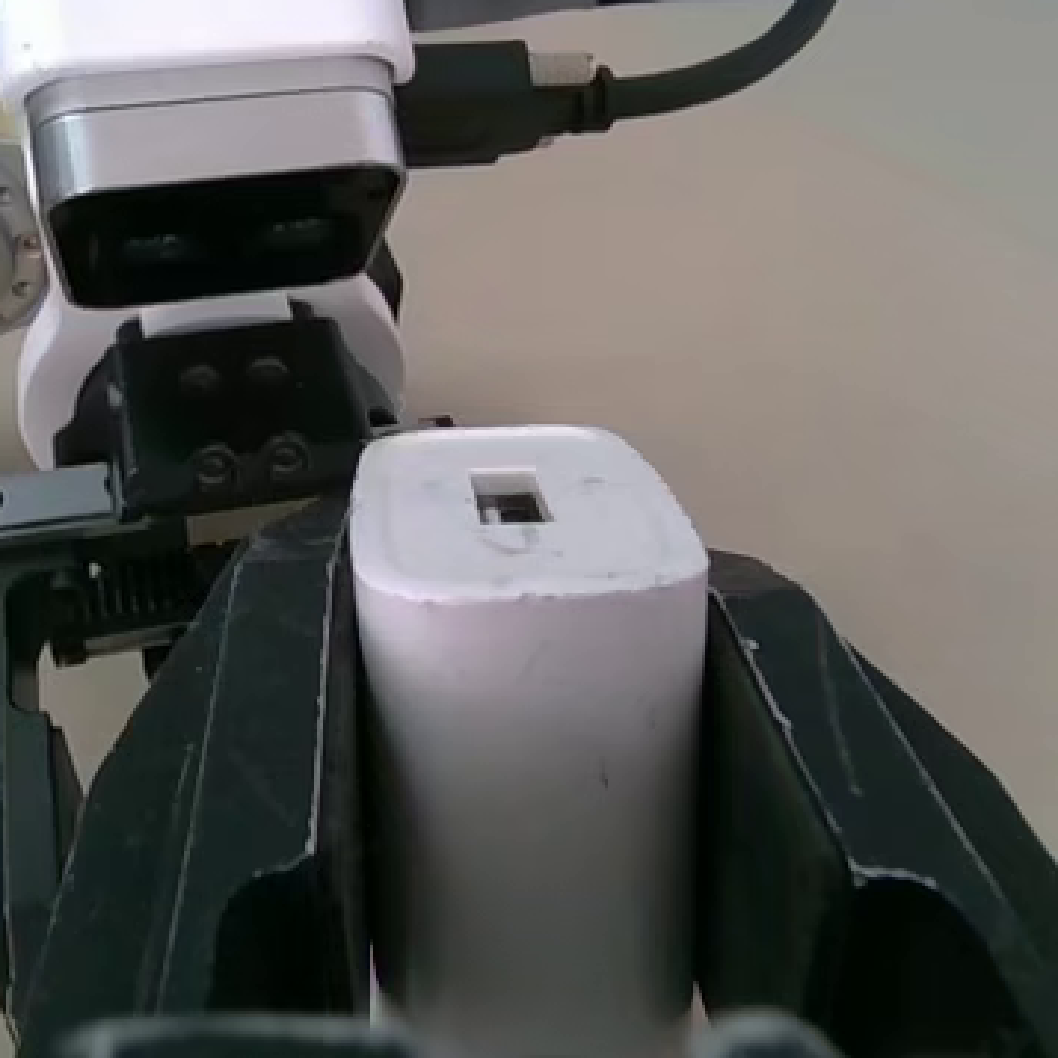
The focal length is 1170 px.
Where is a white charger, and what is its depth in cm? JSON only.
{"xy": [526, 558], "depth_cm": 7.2}
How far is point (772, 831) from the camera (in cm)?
6.3
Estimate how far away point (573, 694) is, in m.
0.069
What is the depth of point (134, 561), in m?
0.168
